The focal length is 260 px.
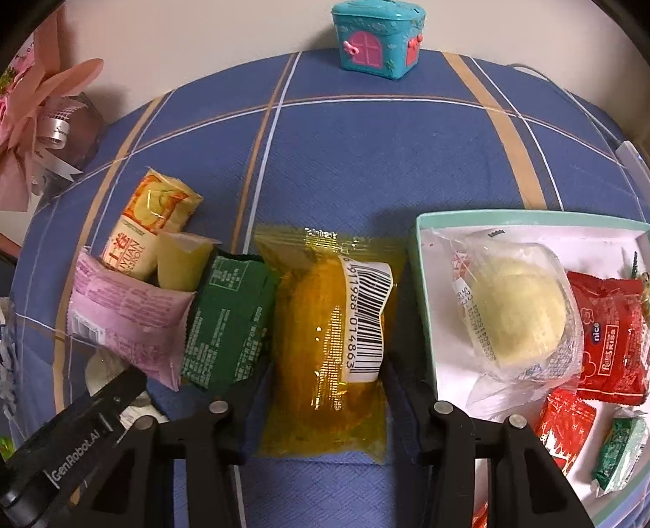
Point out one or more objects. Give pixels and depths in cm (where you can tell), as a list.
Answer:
- clear-wrapped round cake [514, 304]
- green packet [230, 317]: 11.6 cm
- orange-yellow roll packet [153, 219]: 15.1 cm
- pale yellow jelly cup [181, 262]: 13.2 cm
- yellow see-through packet [327, 342]
- pink packet [128, 317]: 10.8 cm

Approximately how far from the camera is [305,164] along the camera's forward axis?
0.176m

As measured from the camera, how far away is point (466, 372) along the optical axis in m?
0.112

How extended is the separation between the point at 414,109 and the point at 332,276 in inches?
7.22

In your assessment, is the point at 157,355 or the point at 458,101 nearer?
the point at 157,355

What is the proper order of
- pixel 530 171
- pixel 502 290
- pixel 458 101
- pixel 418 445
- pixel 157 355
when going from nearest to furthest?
pixel 418 445
pixel 502 290
pixel 157 355
pixel 530 171
pixel 458 101

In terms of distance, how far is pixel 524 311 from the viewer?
0.082 m

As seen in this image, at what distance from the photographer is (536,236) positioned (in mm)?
123

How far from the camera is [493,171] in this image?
15.7 centimetres

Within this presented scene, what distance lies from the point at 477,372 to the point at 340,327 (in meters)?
0.084

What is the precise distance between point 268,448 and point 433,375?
0.248 feet

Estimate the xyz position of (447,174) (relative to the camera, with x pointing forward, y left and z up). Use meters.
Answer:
(0.159, -0.084, 0.063)

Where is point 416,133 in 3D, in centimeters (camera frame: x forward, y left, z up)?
(17.7, -7.0, 10.3)

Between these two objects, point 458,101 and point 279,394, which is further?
point 458,101

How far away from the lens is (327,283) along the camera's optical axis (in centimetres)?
9.6

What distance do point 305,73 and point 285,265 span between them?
246mm

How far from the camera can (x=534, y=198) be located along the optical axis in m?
0.145

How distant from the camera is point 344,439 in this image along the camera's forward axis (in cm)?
8.8
